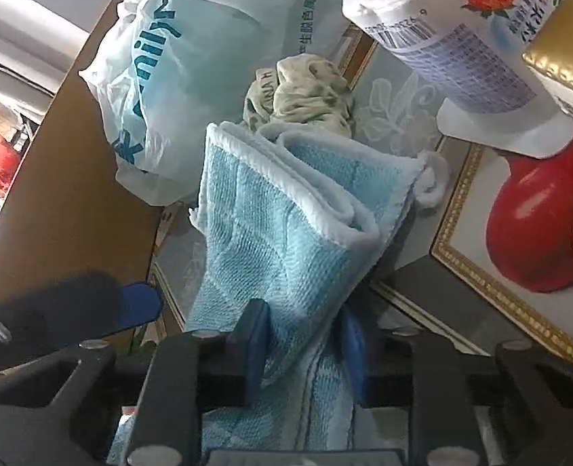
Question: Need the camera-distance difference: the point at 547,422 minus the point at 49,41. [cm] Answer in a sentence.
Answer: Depth difference is -152.7 centimeters.

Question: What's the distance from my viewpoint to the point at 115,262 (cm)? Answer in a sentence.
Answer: It's roughly 33.8 centimeters from the lens.

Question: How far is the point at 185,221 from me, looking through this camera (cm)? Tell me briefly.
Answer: Around 33.9 centimeters.

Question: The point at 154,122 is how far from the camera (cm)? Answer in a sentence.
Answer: It's about 27.2 centimeters away.

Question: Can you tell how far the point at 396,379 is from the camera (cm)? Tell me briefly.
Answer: 8.4 centimeters or so.

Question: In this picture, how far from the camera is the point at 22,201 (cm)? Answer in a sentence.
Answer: It's about 30.6 centimeters away.

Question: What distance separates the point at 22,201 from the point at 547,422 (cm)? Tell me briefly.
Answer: Straight line: 32.7 centimeters.

